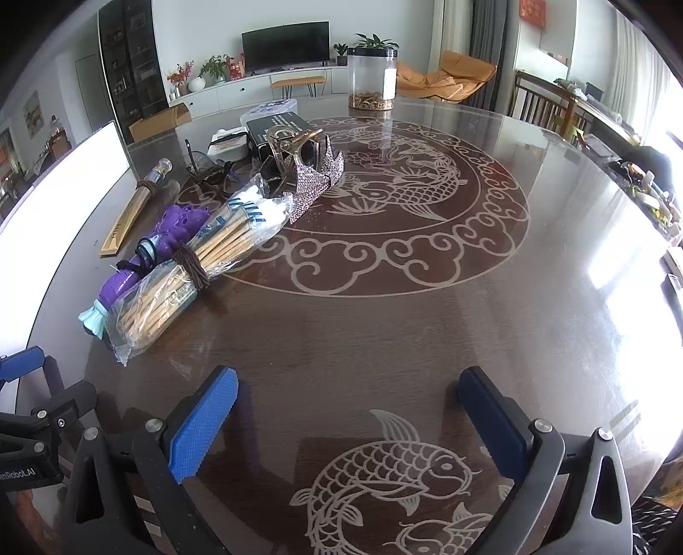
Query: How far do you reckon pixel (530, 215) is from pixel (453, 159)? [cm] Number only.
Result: 10.8
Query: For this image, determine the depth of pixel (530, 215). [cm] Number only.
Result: 19.0
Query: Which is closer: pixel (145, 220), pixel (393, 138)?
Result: pixel (145, 220)
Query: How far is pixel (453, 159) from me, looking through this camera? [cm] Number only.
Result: 24.6
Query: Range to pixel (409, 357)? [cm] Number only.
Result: 11.8
